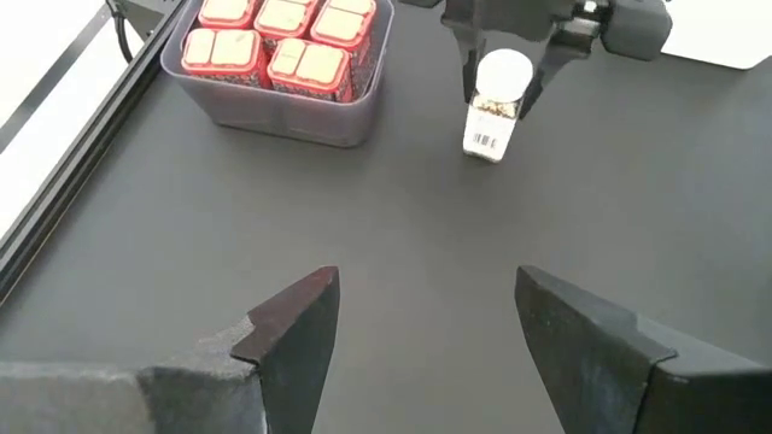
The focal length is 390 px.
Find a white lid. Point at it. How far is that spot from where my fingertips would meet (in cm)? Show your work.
Where the fingertips would meet: at (425, 289), depth ≈ 11.0 cm
White lid: at (504, 70), depth ≈ 31.4 cm
Ahead = object depth - fingertip depth = 31.4 - 11.0 = 20.4 cm
Right of the fingertips ≈ 8.3 cm
Down from the fingertips ≈ -14.1 cm
Straight-line distance = √(ahead² + right² + down²) = √(20.4² + 8.3² + (-14.1)²) = 26.2 cm
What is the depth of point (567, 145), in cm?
42.0
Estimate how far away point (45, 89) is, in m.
1.47
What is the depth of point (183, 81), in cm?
35.0
